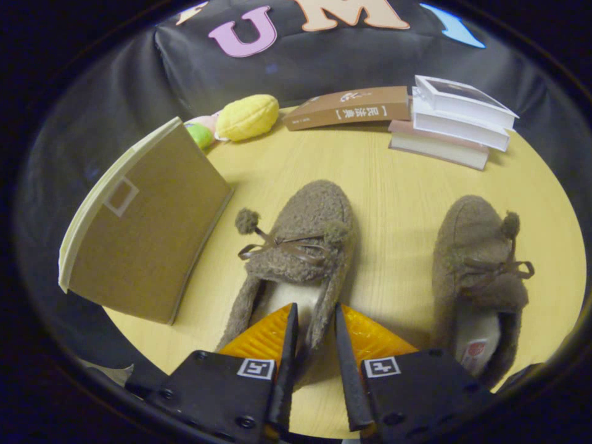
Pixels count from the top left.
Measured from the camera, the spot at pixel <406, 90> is 29.1 centimetres away.
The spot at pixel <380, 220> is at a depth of 20.5 centimetres.
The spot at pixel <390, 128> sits 26.7 centimetres from the camera.
